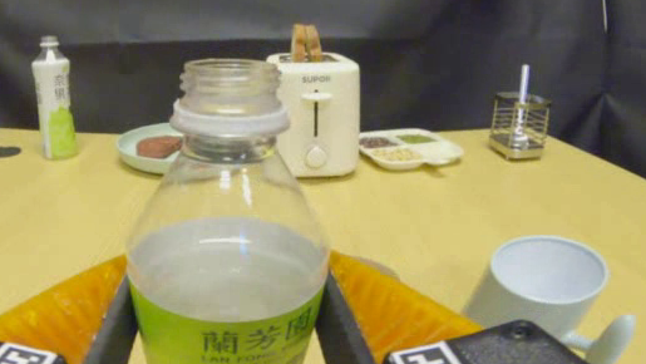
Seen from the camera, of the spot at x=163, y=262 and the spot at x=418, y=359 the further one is the spot at x=163, y=262.
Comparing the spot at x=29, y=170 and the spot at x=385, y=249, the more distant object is the spot at x=29, y=170.
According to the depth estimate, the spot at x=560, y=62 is 88.8cm from the camera.
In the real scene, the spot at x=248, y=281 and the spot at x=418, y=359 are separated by 5.1cm, point to point.
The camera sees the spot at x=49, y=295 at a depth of 10.2cm.
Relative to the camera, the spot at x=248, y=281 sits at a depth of 10.6cm.
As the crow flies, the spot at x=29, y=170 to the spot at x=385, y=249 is 50.1cm.
